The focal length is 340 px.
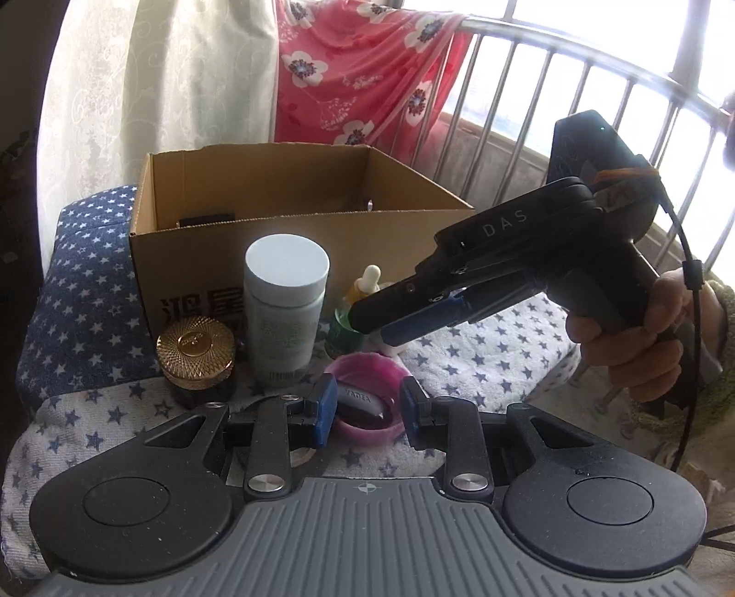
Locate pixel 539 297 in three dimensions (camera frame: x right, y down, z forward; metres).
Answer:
(0.237, -0.010, 0.445)

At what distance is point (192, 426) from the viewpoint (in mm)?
83

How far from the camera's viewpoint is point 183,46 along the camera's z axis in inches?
27.42

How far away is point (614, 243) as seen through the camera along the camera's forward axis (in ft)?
0.464

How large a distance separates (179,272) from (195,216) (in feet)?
0.715

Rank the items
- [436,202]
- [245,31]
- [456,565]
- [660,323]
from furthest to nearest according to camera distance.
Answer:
[245,31] > [436,202] > [660,323] > [456,565]

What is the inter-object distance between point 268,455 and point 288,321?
0.451ft

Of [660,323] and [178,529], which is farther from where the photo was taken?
[660,323]

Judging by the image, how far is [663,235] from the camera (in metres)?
0.757

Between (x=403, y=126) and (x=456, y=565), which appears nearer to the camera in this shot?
(x=456, y=565)

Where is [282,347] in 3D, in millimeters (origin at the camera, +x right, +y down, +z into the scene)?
(-57, 28, 219)

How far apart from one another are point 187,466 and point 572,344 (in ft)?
1.449

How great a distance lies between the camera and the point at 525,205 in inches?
5.14

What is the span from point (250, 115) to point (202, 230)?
1105 mm

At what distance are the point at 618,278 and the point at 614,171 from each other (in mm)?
54

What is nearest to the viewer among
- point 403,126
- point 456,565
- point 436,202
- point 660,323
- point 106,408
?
point 456,565

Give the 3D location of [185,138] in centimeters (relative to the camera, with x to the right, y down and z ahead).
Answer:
(-60.0, -53.9, 92.0)

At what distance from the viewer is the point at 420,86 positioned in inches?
48.16

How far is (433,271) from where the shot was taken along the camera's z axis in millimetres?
154

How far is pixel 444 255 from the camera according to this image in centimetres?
14.4

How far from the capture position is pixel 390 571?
0.040m

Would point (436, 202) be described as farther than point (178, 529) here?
Yes

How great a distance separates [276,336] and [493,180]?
1180 mm
